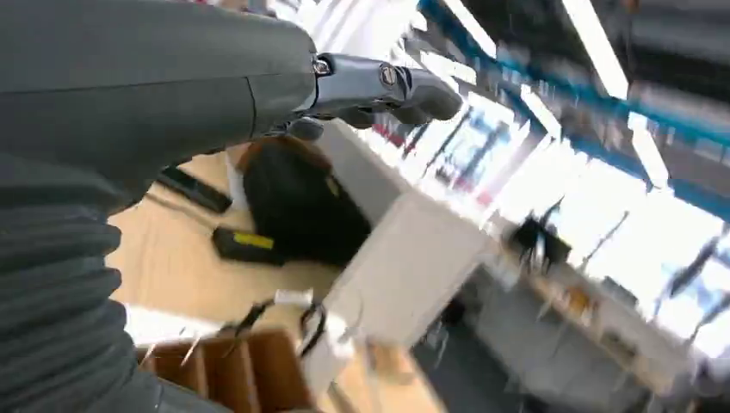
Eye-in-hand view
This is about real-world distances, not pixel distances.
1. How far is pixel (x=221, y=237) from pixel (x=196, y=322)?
18.1 cm
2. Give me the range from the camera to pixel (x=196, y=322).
39.0 cm
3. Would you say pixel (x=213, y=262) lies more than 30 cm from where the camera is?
Yes
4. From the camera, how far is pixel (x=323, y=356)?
35.5 cm
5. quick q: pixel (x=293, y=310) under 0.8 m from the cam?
Yes
